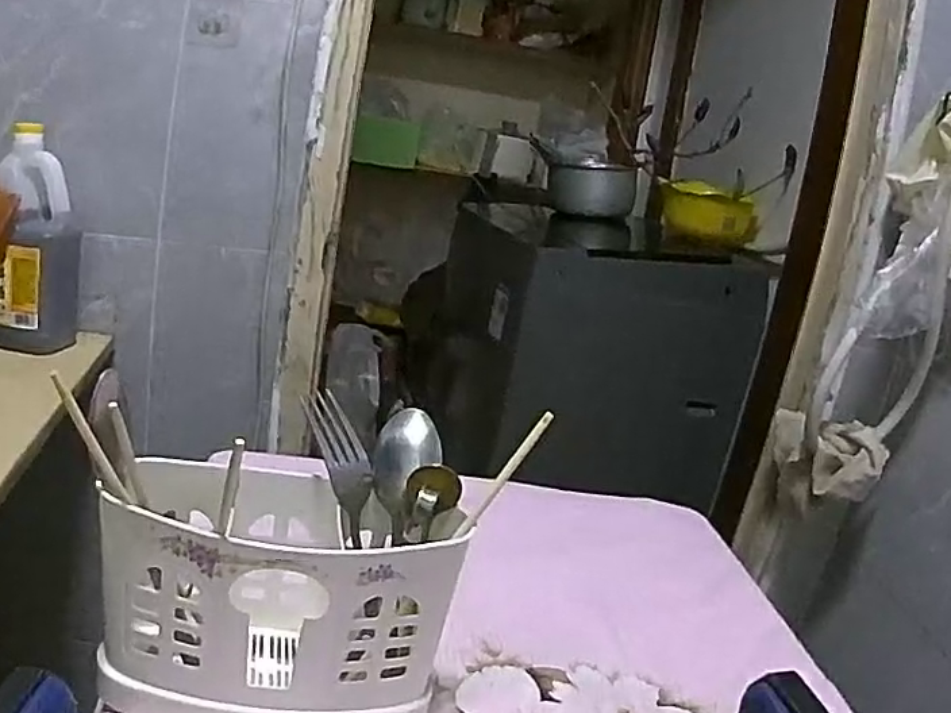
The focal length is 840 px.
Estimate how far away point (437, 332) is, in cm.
185.9
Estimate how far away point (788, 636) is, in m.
0.597
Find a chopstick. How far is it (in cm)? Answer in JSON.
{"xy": [118, 493], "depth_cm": 38.4}
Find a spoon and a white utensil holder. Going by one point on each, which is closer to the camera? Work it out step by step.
Spoon: at (409, 444), depth ≈ 43.7 cm
White utensil holder: at (268, 627), depth ≈ 39.0 cm
Depths: 39.0 < 43.7
Answer: white utensil holder
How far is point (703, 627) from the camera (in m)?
0.593
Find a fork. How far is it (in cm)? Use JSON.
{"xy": [335, 438], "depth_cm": 43.4}
